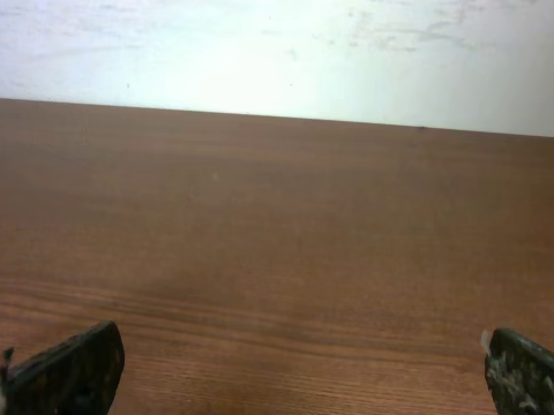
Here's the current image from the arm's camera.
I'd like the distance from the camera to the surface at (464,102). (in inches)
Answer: roughly 21.4 in
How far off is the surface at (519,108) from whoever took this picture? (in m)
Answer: roughly 0.534 m
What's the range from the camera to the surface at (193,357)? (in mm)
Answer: roughly 258 mm
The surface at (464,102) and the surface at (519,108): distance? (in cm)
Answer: roughly 8.5 cm
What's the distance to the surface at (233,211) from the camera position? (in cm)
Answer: roughly 39.6 cm
